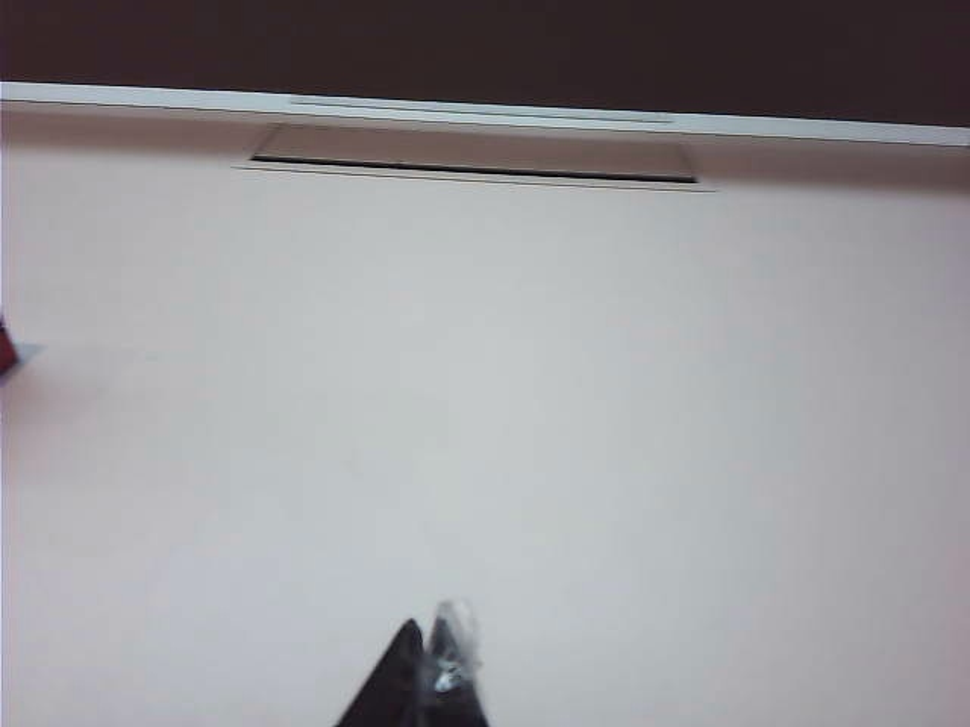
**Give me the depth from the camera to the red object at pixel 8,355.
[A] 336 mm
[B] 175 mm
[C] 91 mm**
A

